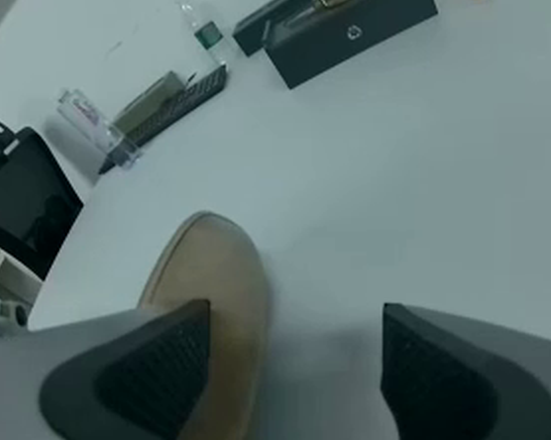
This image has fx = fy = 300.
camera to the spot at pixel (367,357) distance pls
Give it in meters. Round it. 0.16m.
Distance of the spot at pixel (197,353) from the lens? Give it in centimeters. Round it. 10cm, roughly.
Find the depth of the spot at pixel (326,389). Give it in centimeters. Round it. The camera is 16cm from the spot at pixel (326,389).
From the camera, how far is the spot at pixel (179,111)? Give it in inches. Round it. The spot at pixel (179,111) sits about 25in away.
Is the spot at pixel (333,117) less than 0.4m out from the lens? Yep.
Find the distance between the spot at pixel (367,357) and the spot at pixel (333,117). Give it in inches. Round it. About 9in apart.
